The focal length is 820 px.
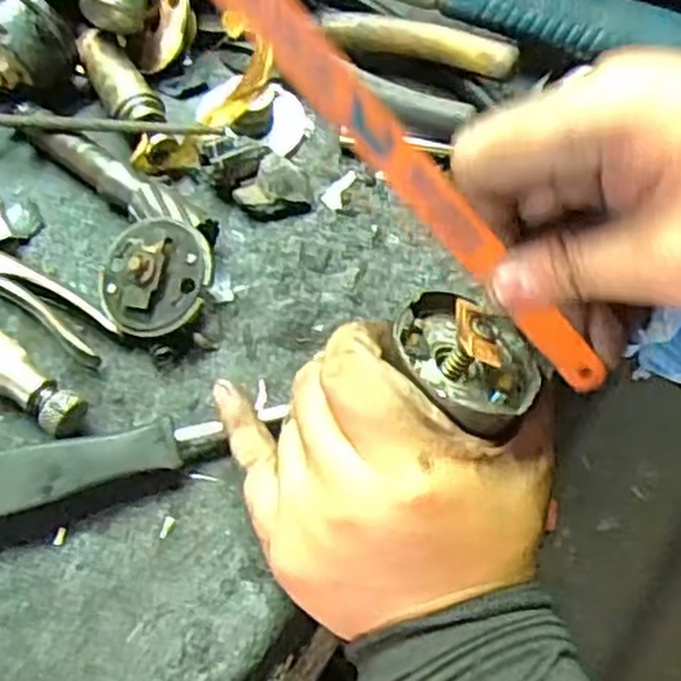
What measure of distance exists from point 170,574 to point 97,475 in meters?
0.043

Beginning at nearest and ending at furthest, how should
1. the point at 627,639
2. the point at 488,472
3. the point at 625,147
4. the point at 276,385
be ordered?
the point at 625,147
the point at 488,472
the point at 276,385
the point at 627,639

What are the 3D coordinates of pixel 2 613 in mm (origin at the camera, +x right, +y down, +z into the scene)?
(-116, 94, 277)

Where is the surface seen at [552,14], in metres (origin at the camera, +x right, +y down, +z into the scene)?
(0.097, -0.150, 0.382)

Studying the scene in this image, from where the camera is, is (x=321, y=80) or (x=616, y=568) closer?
(x=321, y=80)

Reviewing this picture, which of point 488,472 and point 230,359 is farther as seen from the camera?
point 230,359

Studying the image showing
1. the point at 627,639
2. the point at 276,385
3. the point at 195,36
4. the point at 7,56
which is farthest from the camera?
the point at 627,639

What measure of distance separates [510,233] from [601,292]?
0.100 feet

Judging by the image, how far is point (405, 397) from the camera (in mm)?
241

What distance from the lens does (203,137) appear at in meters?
0.360

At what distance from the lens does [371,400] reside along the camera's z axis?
24.0 centimetres

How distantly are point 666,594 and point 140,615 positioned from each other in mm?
1005

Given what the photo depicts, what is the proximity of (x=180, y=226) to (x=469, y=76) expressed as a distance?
158 millimetres

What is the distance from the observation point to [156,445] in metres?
0.290

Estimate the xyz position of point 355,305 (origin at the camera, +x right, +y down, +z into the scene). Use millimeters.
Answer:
(6, -15, 342)

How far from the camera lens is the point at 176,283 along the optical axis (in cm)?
31.9

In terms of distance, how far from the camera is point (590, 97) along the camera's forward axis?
20.3 centimetres

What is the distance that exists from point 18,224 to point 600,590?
3.220 ft

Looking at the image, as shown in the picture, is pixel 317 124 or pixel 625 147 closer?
pixel 625 147

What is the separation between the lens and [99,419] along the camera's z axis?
0.316 metres

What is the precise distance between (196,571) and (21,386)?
3.73 inches

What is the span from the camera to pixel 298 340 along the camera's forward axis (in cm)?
33.5

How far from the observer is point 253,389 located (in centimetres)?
32.4
